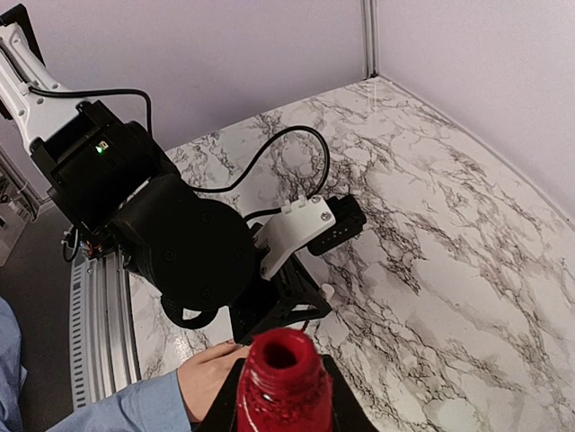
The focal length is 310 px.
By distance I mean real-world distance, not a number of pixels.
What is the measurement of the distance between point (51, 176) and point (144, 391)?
271mm

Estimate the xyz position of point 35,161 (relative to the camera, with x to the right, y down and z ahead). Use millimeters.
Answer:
(-169, -36, 167)

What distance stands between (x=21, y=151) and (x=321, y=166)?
2.395 ft

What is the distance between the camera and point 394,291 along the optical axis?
1.241 ft

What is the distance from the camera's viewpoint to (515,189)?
0.441 metres

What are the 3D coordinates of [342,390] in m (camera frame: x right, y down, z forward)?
(0.016, 0.046, 0.071)

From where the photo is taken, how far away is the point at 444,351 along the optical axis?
0.311m

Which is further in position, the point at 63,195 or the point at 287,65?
the point at 287,65

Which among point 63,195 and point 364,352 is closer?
point 63,195

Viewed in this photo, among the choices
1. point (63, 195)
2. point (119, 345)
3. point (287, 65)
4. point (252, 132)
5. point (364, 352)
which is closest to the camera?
point (63, 195)

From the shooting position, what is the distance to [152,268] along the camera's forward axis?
0.444 feet

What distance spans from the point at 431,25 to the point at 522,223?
0.456 metres

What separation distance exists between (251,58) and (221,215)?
2.167 feet

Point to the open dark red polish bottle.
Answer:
(283,382)

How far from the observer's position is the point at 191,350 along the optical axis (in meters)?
0.371

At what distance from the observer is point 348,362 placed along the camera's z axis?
0.331 meters

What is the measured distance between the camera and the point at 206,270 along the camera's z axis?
151 mm

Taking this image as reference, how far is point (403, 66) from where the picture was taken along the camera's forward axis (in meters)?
0.698
